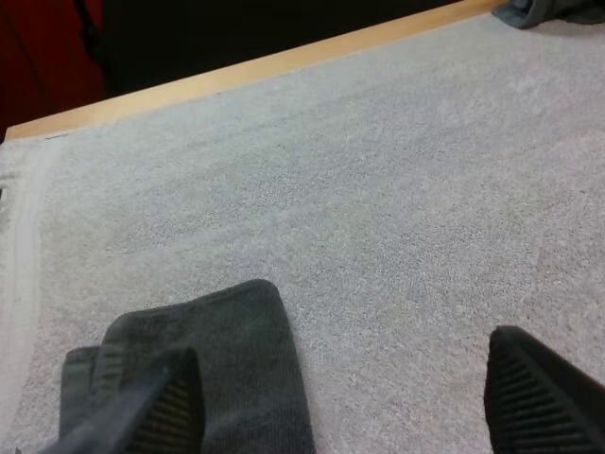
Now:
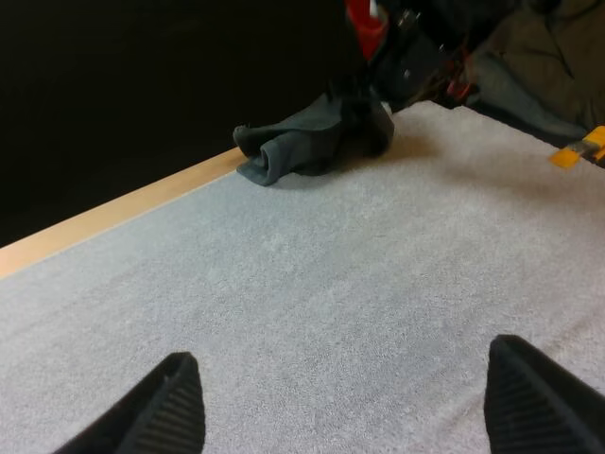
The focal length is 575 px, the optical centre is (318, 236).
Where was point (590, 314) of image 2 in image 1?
out of view
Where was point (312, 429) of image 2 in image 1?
[533, 267]
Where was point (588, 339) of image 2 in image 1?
out of view
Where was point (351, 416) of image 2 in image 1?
[584, 264]
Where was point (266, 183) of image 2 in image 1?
[523, 26]
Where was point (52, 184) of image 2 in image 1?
[299, 13]
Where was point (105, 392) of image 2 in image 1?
[317, 191]
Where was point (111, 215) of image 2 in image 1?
[349, 43]
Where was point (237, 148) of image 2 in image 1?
out of view
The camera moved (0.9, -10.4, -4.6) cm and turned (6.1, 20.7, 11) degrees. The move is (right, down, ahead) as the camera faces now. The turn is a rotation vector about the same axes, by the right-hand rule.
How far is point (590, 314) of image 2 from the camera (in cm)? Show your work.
In image 1: out of view, so can't triangulate
Depth ≈ 54.3 cm
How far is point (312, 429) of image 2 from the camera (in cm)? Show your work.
In image 1: (533, 267)
Lens distortion: small
Without the rotation = (533, 267) rotated by (-6.1, -20.7, -11) degrees = (325, 305)
Disparity in y = 305 - 429 = -124 px
Pixels from centre = 305 - 236 = 69 px
Depth = (focal length · move down - pixels from centre · move ahead) / disparity = (575 · (-10.4) - 69 · (-4.6)) / (-124) = (-5980 - (-317.4)) / (-124) = -5662.6 / (-124) = 45.7 cm
